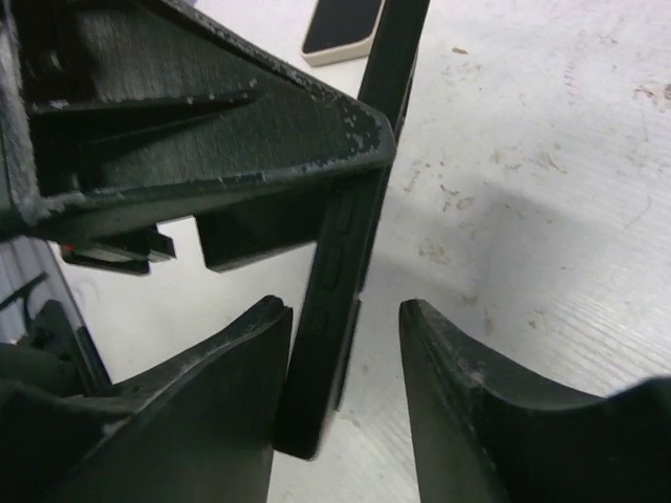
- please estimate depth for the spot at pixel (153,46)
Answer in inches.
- Depth: 4.4 inches.
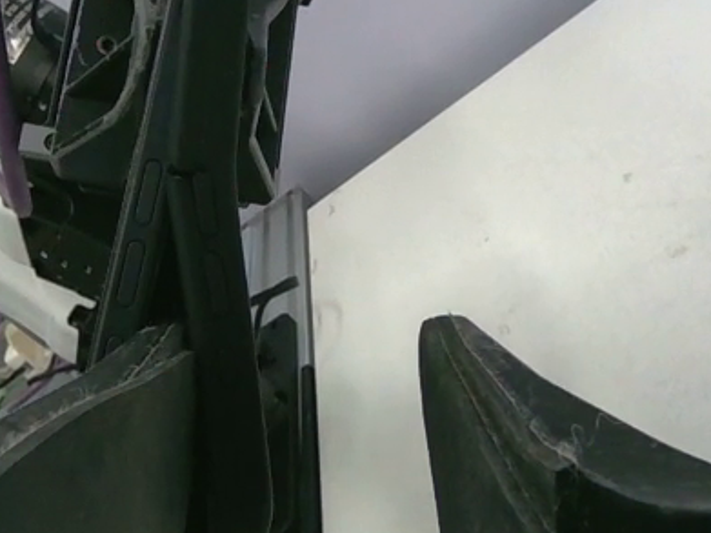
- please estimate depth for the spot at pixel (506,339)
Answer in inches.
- Depth: 18.0 inches.
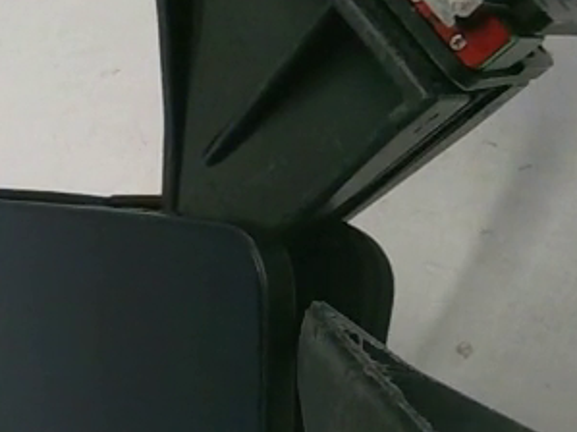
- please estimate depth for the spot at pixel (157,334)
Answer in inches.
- Depth: 6.8 inches.
